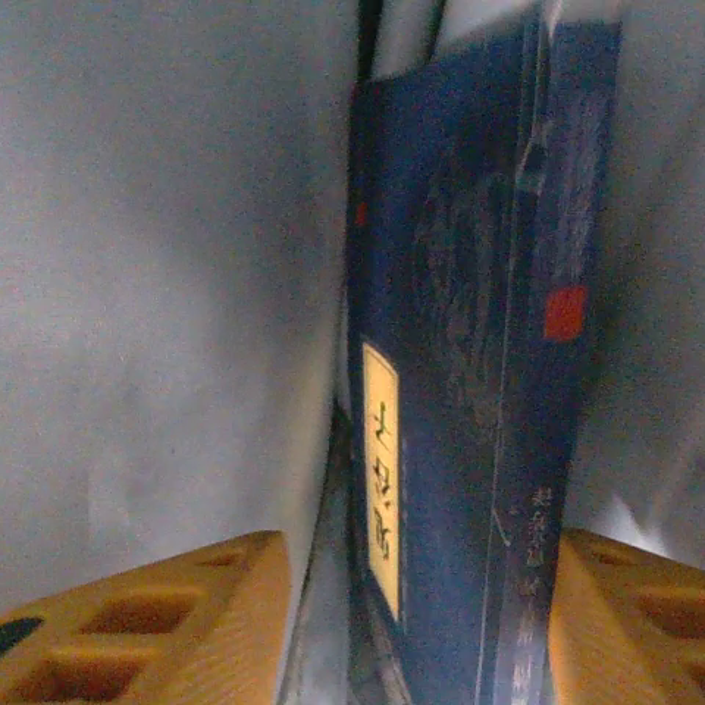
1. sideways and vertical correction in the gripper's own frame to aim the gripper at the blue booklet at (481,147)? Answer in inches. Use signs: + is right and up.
0.3, 2.5
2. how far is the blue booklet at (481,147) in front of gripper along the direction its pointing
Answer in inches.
0.3
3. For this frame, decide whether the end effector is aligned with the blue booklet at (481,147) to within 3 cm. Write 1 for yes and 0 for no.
0
